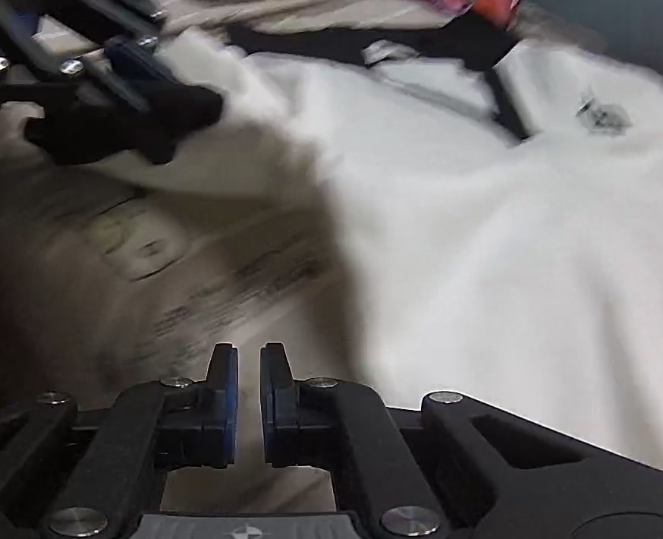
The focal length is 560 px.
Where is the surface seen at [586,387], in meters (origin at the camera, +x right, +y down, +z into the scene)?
(0.092, 0.043, 0.185)

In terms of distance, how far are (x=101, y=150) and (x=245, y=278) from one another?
0.245 ft

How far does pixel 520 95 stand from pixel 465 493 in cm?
35.3

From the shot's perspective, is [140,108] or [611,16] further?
[611,16]

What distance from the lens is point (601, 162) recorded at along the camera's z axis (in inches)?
12.54

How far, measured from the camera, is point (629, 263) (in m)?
0.24

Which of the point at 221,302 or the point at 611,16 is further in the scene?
the point at 611,16

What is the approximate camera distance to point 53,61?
0.574 feet

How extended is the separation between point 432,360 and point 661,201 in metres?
0.21

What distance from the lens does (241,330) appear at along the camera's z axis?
0.20 m

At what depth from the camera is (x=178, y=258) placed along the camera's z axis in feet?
0.70

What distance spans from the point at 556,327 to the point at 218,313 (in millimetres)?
127

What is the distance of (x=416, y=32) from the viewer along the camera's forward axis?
1.498 feet

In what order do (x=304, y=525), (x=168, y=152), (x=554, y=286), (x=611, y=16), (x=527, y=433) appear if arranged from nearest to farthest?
(x=304, y=525) < (x=527, y=433) < (x=168, y=152) < (x=554, y=286) < (x=611, y=16)

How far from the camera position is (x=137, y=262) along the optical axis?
0.21 metres

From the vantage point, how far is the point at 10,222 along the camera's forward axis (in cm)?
23.5

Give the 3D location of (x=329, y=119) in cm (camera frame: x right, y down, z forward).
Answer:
(0.0, -8.2, 30.6)

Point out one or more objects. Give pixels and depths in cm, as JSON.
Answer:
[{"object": "patterned cloth", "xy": [186, 263], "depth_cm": 21.2}]
